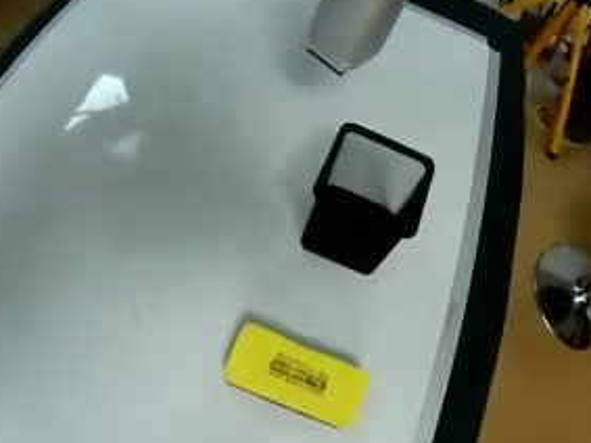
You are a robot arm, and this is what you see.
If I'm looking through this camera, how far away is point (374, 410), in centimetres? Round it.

Approx. 34 cm.

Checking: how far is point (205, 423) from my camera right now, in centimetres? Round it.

Approx. 32 cm.

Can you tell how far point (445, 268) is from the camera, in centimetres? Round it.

Approx. 41 cm.

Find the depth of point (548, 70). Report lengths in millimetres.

Approx. 1842 mm.

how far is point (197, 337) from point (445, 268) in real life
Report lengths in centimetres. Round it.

Approx. 24 cm.

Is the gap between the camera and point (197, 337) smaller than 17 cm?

No.

